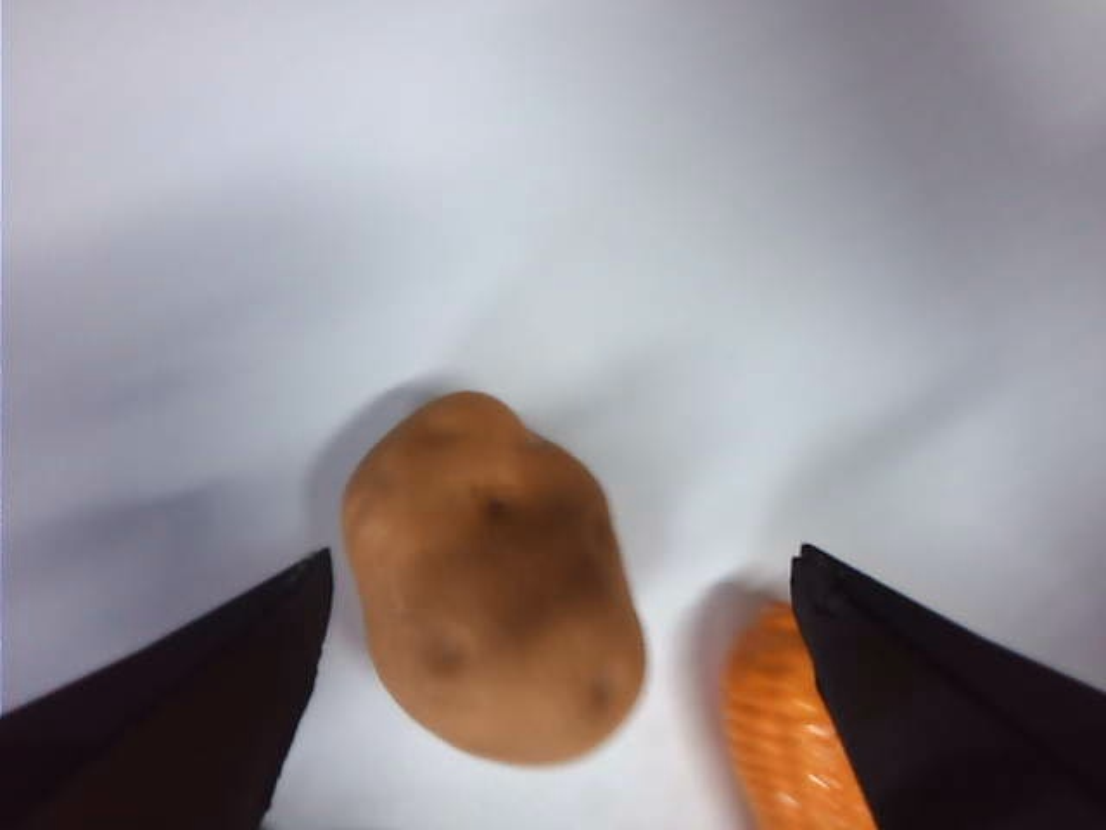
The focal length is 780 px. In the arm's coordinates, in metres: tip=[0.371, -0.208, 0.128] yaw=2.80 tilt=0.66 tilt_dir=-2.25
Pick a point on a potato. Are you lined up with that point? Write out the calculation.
Potato: pixel (495, 580)
Going straight down, the gripper lands at: (523, 586)
Gap right in the image ≈ -0.006 m
Gap up in the image ≈ 0.001 m
Image right, in the arm's axes = (cos(yaw), sin(yaw)) = (cos(2.80), sin(2.80)) = (-0.942, 0.335)
Image up, in the arm's axes = (-sin(yaw), cos(yaw)) = (-0.335, -0.942)
Move = gap right * image right + gap up * image up = -0.006 * (-0.942, 0.335) + 0.001 * (-0.335, -0.942) = (0.005, -0.003) m
Goal = tip + move = (0.371, -0.208) + (0.005, -0.003) = (0.376, -0.211) m
Length of the move = sqrt(0.005^2 + (-0.003)^2) = 0.006 m
Lined up (within 0.02 m)? 0.006 < 0.02, so yes
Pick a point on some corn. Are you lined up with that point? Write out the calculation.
Corn: pixel (787, 737)
Going straight down, the gripper lands at: (523, 586)
Gap right in the image ≈ 0.071 m
Gap up in the image ≈ -0.034 m
Image right, in the arm's axes = (cos(yaw), sin(yaw)) = (cos(2.80), sin(2.80)) = (-0.942, 0.335)
Image up, in the arm's axes = (-sin(yaw), cos(yaw)) = (-0.335, -0.942)
Move = gap right * image right + gap up * image up = 0.071 * (-0.942, 0.335) + (-0.034) * (-0.335, -0.942) = (-0.055, 0.056) m
Goal = tip + move = (0.371, -0.208) + (-0.055, 0.056) = (0.316, -0.152) m
Length of the move = sqrt((-0.055)^2 + 0.056^2) = 0.078 m
Lined up (within 0.02 m)? 0.078 >= 0.02, so no
